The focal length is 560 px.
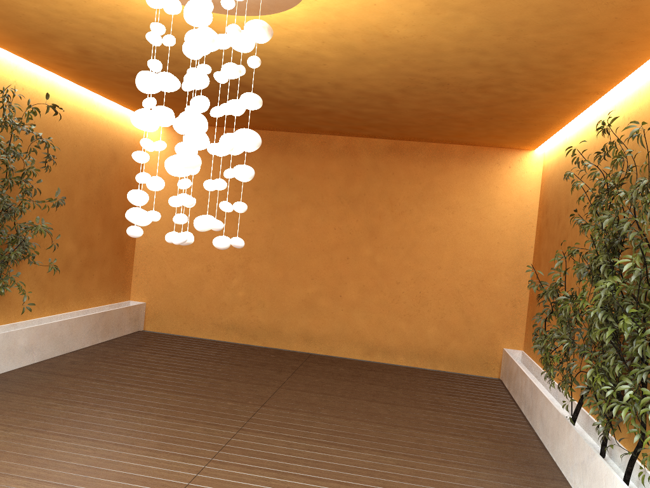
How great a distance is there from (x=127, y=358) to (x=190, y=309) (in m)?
1.73

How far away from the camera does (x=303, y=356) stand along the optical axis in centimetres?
744

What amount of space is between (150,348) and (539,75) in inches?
209

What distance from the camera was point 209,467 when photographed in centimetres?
372

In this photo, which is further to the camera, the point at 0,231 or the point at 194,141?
the point at 0,231

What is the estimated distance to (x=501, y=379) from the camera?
728 centimetres

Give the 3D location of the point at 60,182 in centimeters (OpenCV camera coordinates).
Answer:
(-296, -69, 631)

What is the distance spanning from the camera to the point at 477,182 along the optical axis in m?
7.42

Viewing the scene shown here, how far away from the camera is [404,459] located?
13.8 feet

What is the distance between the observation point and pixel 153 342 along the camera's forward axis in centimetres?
736

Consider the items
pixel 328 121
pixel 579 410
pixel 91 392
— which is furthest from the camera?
pixel 328 121

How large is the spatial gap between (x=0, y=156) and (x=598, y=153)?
529 cm

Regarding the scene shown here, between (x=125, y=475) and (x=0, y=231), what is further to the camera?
(x=0, y=231)

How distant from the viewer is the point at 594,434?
4.34 m

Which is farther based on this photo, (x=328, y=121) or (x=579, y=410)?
(x=328, y=121)

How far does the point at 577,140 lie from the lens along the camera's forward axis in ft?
18.9

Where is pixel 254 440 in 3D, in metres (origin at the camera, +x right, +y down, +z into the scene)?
(-0.54, 1.49, 4.28)

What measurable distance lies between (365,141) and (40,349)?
4658mm

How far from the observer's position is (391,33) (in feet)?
12.3

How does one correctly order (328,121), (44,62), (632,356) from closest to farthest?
(632,356)
(44,62)
(328,121)

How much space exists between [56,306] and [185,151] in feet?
14.1

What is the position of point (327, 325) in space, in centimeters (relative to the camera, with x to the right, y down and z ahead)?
(4, 112, 772)

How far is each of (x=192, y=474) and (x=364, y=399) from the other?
7.98ft
